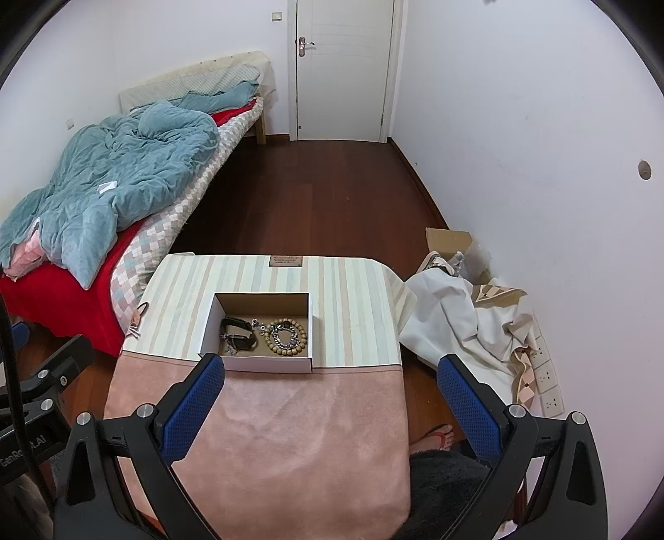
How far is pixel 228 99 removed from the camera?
1503mm

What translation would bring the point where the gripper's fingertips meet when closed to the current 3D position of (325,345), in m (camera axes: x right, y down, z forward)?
(-0.009, 0.078, 0.323)

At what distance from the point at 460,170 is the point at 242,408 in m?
1.323

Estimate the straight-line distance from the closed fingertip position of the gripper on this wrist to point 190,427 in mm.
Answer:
79

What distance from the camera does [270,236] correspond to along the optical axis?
50.81 inches

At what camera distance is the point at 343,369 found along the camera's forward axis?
0.423 m

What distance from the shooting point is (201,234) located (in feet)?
4.231

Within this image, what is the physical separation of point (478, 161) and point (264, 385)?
1.167 m

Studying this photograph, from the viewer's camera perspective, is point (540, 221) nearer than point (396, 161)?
Yes

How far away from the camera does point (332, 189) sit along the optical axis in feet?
5.275

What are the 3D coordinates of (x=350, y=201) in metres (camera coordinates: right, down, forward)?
(0.123, -0.496, 1.526)

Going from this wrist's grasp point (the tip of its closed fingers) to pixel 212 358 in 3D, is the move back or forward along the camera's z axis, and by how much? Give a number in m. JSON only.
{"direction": "back", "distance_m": 0.030}

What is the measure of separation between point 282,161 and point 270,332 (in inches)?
70.46

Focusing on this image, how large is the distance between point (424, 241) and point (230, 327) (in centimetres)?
116.2

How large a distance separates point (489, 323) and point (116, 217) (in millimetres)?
1125

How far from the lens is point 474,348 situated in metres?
0.695

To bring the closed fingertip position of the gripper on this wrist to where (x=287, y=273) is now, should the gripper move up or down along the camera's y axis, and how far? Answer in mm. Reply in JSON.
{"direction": "up", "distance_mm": 54}

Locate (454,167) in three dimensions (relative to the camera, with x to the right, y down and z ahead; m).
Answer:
(0.652, -0.597, 1.132)

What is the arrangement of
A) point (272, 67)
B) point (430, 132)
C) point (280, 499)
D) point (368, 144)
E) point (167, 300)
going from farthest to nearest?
1. point (368, 144)
2. point (272, 67)
3. point (430, 132)
4. point (167, 300)
5. point (280, 499)

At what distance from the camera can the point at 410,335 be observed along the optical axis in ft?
2.819

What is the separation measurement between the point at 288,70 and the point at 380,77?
0.806 metres

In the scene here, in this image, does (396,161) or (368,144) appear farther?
(368,144)

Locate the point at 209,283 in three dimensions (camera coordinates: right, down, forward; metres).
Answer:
(-0.268, 0.005, 0.528)

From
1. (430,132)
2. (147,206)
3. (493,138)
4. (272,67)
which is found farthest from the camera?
(272,67)

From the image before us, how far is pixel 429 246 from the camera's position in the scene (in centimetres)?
97.7

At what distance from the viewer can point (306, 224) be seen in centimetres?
136.3

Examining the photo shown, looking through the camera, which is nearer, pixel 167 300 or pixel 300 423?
pixel 300 423
